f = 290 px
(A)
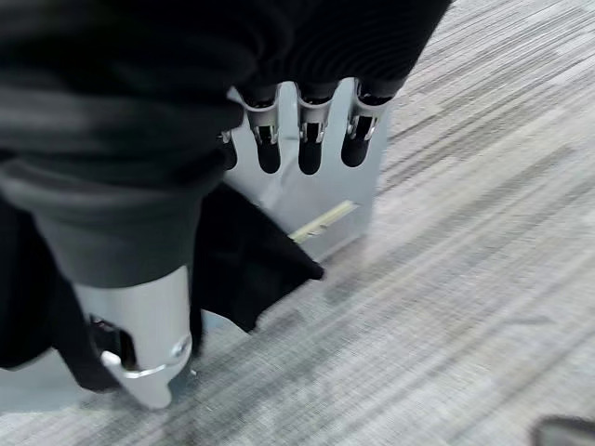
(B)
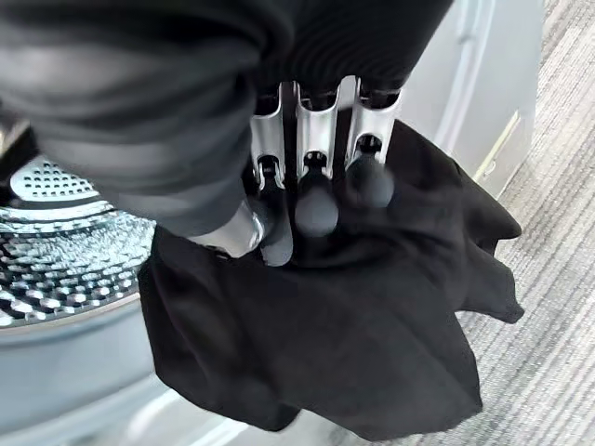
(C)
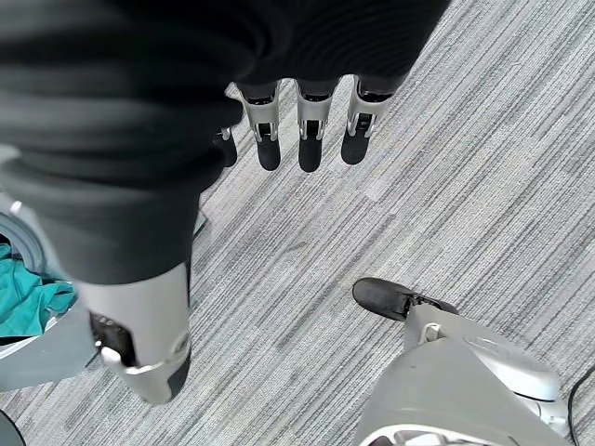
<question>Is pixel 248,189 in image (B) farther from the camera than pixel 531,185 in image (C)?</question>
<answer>no</answer>
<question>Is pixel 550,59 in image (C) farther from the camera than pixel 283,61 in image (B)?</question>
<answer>yes</answer>
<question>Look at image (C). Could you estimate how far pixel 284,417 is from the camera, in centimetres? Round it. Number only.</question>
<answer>59</answer>
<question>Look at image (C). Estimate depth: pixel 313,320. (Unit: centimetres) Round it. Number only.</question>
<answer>60</answer>
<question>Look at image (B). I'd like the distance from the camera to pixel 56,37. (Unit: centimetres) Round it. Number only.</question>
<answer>4</answer>
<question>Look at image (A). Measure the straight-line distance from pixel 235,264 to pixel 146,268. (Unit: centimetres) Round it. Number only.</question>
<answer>19</answer>
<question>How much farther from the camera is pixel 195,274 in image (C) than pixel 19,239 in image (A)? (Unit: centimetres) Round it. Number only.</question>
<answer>55</answer>
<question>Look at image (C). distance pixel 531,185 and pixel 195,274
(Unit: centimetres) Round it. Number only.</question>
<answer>70</answer>
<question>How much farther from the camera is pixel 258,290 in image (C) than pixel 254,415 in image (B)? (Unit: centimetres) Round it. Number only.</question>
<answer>51</answer>
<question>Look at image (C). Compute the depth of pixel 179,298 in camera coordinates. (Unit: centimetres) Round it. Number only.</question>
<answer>8</answer>
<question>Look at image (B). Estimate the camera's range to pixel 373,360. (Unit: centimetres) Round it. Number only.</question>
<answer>12</answer>
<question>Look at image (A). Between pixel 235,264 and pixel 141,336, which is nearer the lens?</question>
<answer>pixel 141,336</answer>
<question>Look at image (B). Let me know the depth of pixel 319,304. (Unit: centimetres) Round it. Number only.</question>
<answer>12</answer>
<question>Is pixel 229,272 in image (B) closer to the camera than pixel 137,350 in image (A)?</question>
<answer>no</answer>
